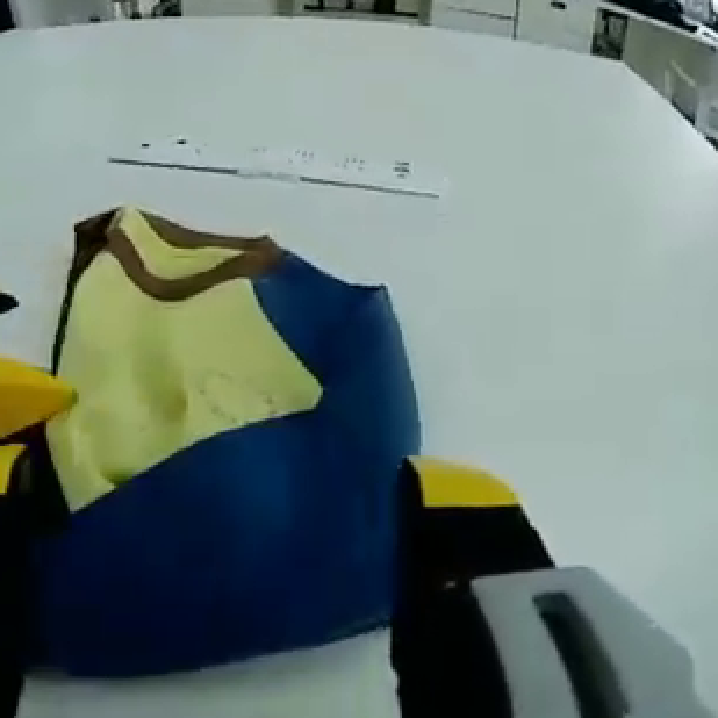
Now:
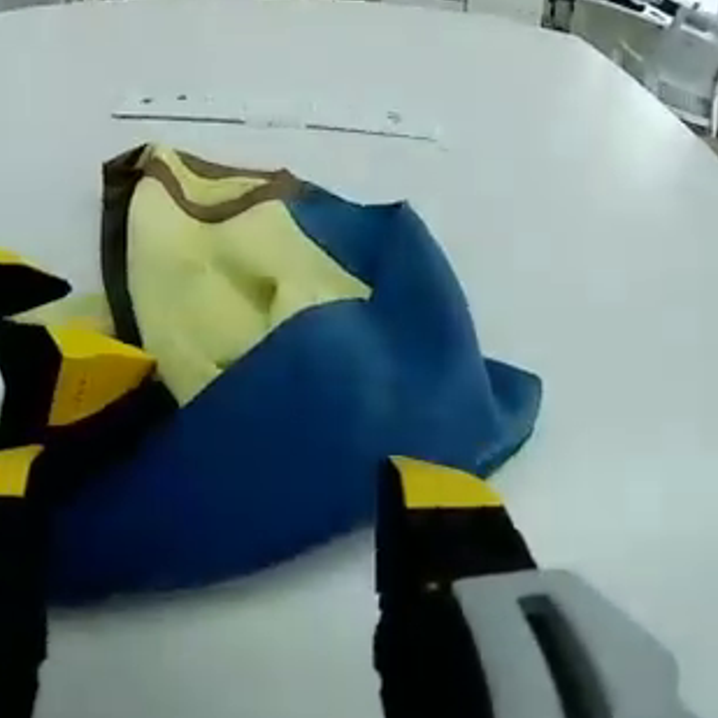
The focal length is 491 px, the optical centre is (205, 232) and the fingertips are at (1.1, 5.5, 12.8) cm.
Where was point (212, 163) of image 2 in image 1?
[186, 229]
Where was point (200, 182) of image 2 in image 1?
[170, 251]
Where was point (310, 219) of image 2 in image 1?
[274, 301]
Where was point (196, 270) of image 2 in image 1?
[135, 358]
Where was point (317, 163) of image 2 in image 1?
[303, 226]
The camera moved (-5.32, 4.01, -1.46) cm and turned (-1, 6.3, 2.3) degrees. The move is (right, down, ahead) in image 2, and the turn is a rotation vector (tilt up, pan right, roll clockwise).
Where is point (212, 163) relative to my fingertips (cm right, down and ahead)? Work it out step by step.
Match in image 1: (186, 229)
Lens distortion: small
Without the rotation = (186, 229) rotated by (1, -6.3, -2.3) degrees = (131, 222)
Shift in x = 131 - 212 = -81 px
Pixels from centre = 131 - 205 = -74 px
Depth = (focal length * move right - pixels from centre * move ahead) / shift = (491 * (-5.32) - (-74) * (-1.46)) / (-81) = (-2612.12 - 108.04) / (-81) = -2720.16 / (-81) = 33.6 cm
Right of the camera = (x - centre x) * depth / focal length = (212 - 205) * 33.6 / 491 = 0.5 cm
Down from the camera = (y - centre y) * depth / focal length = (163 - 232) * 33.6 / 491 = -4.7 cm
Offset = (right, down, depth) - fingertips = (0.5, -4.7, 33.6) - (1.1, 5.5, 12.8) = (-0.6, -10.2, 20.8) cm
Between the fingers? no
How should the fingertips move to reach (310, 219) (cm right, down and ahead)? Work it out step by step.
Match in image 1: (274, 301)
Lens distortion: small
Without the rotation = (274, 301) rotated by (1, -6.3, -2.3) degrees = (222, 290)
Shift in x = 222 - 310 = -88 px
Pixels from centre = 222 - 205 = 17 px
Depth = (focal length * move right - pixels from centre * move ahead) / shift = (491 * (-5.32) - 17 * (-1.46)) / (-88) = (-2612.12 - (-24.82)) / (-88) = -2587.3 / (-88) = 29.4 cm
Right of the camera = (x - centre x) * depth / focal length = (310 - 205) * 29.4 / 491 = 6.3 cm
Down from the camera = (y - centre y) * depth / focal length = (219 - 232) * 29.4 / 491 = -0.8 cm
Offset = (right, down, depth) - fingertips = (6.3, -0.8, 29.4) - (1.1, 5.5, 12.8) = (5.2, -6.3, 16.6) cm
Between the fingers? no
